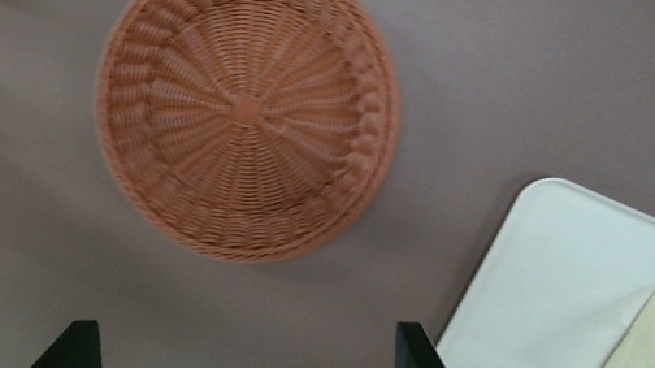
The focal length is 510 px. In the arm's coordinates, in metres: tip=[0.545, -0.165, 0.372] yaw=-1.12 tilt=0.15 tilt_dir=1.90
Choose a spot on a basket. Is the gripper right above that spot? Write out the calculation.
Basket: at (250, 89)
Spot straight below the gripper: (328, 166)
Offset right in the picture ~ -0.079 m
Offset up in the picture ~ 0.079 m
Picture right, in the arm's axes = (cos(yaw), sin(yaw)) = (cos(-1.12), sin(-1.12)) = (0.436, -0.900)
Picture up, in the arm's axes = (-sin(yaw), cos(yaw)) = (0.900, 0.436)
Move = offset right * picture right + offset up * picture up = -0.079 * (0.436, -0.900) + 0.079 * (0.900, 0.436) = (0.037, 0.106) m
Goal = tip + move = (0.545, -0.165) + (0.037, 0.106) = (0.582, -0.059) m
Distance to move = sqrt(0.037**2 + 0.106**2) = 0.112 m
Lined up (within 0.02 m)? 0.112 >= 0.02, so no
